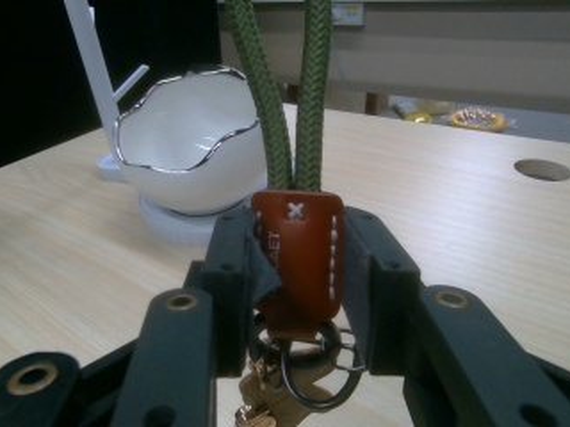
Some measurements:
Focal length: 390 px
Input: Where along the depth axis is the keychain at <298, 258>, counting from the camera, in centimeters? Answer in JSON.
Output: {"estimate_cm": 8.4}
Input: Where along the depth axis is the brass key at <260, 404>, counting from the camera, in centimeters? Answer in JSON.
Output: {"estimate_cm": 9.3}
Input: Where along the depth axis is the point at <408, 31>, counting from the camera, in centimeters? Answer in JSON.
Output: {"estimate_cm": 147.8}
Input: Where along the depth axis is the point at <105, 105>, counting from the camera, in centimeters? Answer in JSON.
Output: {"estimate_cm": 38.8}
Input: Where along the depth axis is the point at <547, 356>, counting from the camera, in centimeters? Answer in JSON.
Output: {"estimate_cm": 21.7}
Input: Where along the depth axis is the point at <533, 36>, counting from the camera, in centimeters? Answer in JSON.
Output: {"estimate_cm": 134.4}
